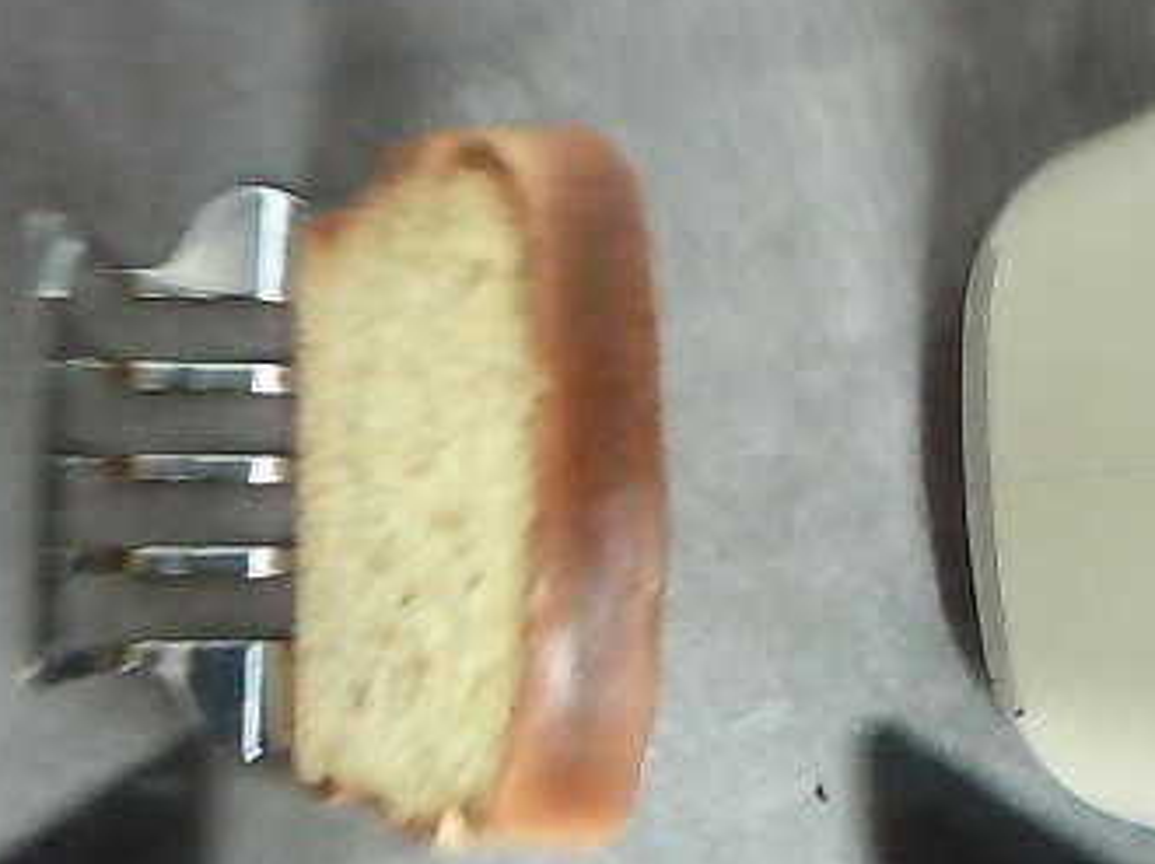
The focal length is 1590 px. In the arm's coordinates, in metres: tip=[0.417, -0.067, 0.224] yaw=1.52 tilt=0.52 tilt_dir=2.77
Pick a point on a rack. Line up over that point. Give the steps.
Rack: pixel (148, 477)
Going straight down, the gripper lands at: (422, 734)
Gap right in the image ≈ -0.046 m
Gap up in the image ≈ 0.049 m
Image right, in the arm's axes = (cos(yaw), sin(yaw)) = (cos(1.52), sin(1.52)) = (0.051, 0.999)
Image up, in the arm's axes = (-sin(yaw), cos(yaw)) = (-0.999, 0.051)
Move = gap right × image right + gap up × image up = -0.046 × (0.051, 0.999) + 0.049 × (-0.999, 0.051) = (-0.051, -0.043) m
Goal = tip + move = (0.417, -0.067) + (-0.051, -0.043) = (0.366, -0.110) m
Length of the move = √((-0.051)² + (-0.043)²) = 0.067 m
Already lined up (within 0.02 m)? 0.067 ≥ 0.02, so no
